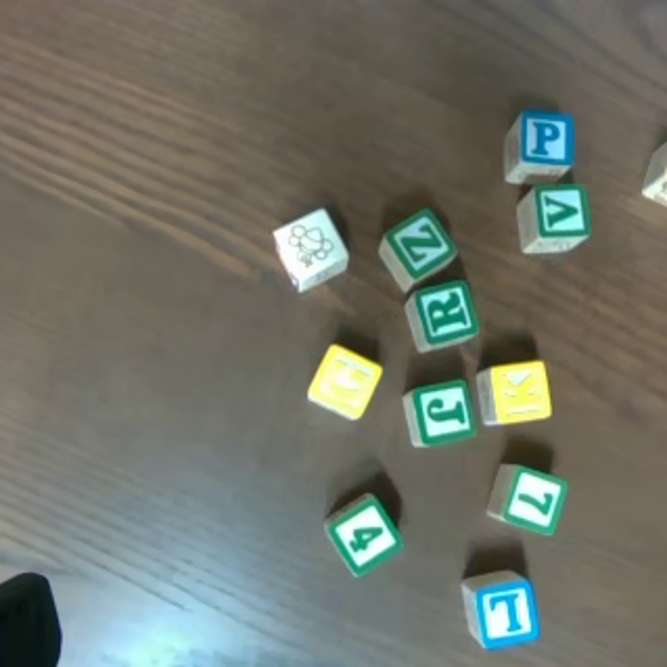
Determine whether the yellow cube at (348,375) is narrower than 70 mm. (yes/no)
yes
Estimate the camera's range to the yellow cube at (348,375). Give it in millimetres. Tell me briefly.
Roughly 350 mm from the viewpoint.
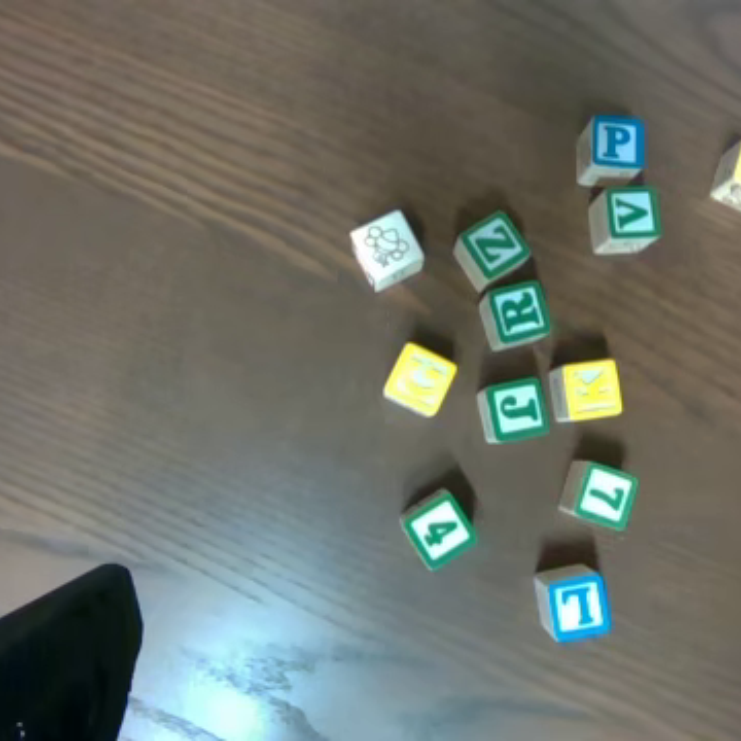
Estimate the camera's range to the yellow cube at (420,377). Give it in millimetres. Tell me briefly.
Roughly 352 mm from the viewpoint.
